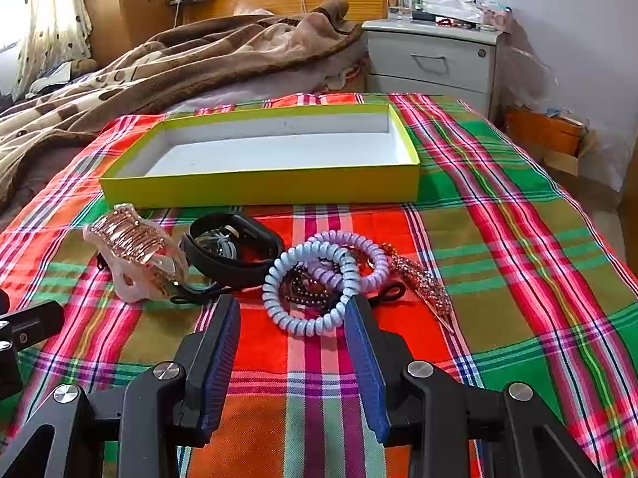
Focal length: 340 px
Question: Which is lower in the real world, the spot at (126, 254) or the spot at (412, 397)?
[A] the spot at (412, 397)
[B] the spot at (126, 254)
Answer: B

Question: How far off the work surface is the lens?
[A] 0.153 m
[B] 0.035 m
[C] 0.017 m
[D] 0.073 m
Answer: A

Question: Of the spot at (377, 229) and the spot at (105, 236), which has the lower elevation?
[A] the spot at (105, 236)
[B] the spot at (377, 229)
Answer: B

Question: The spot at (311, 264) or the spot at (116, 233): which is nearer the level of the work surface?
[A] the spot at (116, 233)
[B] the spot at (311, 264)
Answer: B

